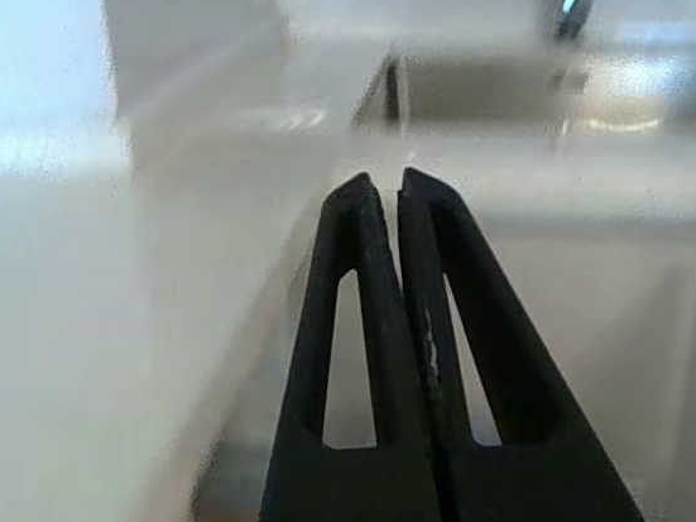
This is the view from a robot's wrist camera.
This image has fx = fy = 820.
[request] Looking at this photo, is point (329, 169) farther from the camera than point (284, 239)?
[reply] Yes
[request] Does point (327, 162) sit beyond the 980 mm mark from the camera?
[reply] No
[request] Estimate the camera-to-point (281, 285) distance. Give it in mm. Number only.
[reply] 515
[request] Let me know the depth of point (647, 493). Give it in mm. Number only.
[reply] 846
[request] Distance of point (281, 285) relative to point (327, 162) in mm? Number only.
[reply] 177
